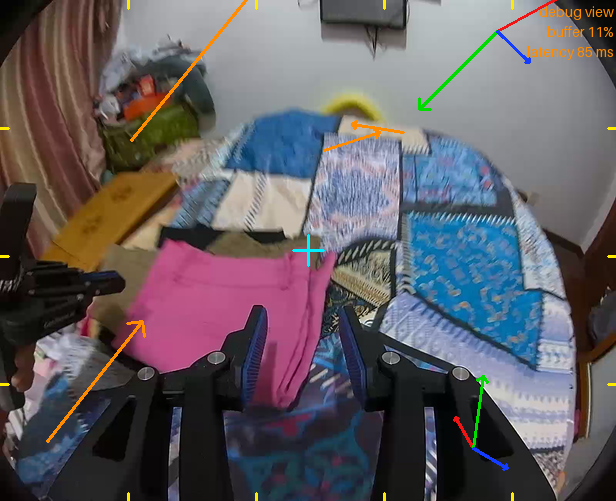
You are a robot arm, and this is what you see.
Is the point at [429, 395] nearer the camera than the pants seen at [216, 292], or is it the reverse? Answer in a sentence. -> Of the point at [429, 395] and the pants seen at [216, 292], the one in front from the camera's view is the point at [429, 395].
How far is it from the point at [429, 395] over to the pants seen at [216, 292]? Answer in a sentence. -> The straight-line distance between the point at [429, 395] and the pants seen at [216, 292] is 224 mm.
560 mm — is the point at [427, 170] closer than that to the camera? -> Yes
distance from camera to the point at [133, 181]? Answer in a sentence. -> Looking through the camera, the point at [133, 181] is about 586 mm away.
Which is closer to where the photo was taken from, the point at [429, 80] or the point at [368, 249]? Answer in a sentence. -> Of the two, the point at [429, 80] and the point at [368, 249], the one nearest the camera is the point at [368, 249].
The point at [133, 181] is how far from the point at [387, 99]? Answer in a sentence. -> A straight line from the point at [387, 99] to the point at [133, 181] would be 1186 mm long.
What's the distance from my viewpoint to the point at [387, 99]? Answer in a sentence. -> From where the picture was taken, the point at [387, 99] is about 971 mm away.
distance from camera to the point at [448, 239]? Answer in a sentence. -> The distance from the camera to the point at [448, 239] is 294 mm.
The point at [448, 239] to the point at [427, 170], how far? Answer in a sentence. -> Measured point to point, the point at [448, 239] and the point at [427, 170] are 187 mm apart.
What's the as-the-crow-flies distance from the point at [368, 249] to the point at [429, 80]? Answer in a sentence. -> The point at [429, 80] lies at a distance from the point at [368, 249] of about 1151 mm.
